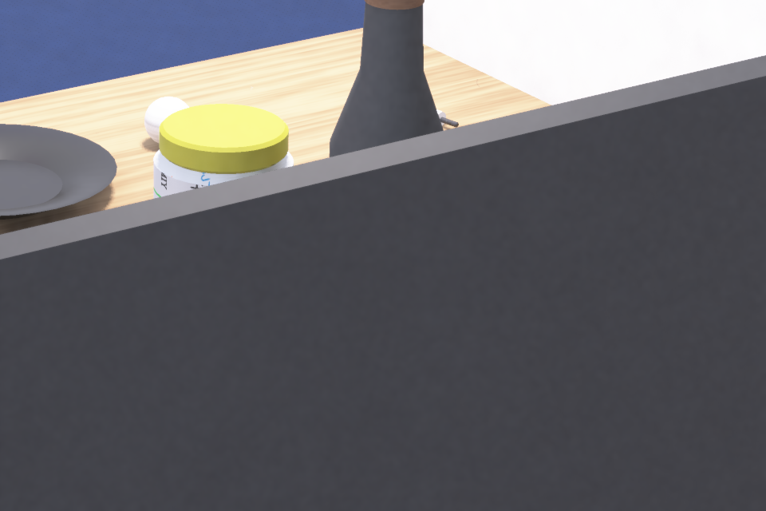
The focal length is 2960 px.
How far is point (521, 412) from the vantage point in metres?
1.264

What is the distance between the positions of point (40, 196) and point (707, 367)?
566mm

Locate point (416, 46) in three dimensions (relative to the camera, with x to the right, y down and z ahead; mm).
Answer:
(17, -103, 1461)

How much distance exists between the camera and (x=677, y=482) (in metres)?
1.341

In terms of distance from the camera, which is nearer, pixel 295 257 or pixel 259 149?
pixel 295 257

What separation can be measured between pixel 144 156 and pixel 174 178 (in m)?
0.285

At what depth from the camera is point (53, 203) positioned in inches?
68.19

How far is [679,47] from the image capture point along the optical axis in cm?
183.0

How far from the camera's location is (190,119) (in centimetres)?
158.2

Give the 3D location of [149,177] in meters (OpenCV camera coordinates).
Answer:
(-0.142, -0.047, 1.806)

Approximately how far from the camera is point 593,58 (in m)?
1.901

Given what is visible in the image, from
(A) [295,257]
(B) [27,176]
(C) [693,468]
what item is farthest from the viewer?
(B) [27,176]

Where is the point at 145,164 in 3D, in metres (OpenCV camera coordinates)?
(-0.147, -0.056, 1.826)

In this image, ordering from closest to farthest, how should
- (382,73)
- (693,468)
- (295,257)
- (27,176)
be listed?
1. (295,257)
2. (693,468)
3. (382,73)
4. (27,176)

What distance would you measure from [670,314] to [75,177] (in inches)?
22.73

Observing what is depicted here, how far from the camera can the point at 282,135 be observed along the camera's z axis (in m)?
1.566

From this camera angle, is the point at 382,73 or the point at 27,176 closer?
the point at 382,73

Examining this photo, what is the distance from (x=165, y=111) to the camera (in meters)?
1.838

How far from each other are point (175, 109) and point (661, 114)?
0.637 metres

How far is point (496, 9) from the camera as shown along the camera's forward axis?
6.475 feet

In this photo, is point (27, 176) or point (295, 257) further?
point (27, 176)

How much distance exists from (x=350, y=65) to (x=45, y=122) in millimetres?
231

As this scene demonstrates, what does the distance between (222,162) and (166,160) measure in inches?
1.47
